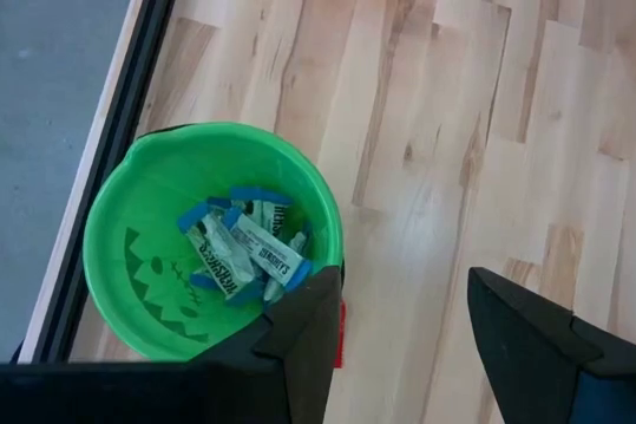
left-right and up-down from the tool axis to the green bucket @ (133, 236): left 0.187 m, down 0.055 m
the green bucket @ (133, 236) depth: 0.281 m
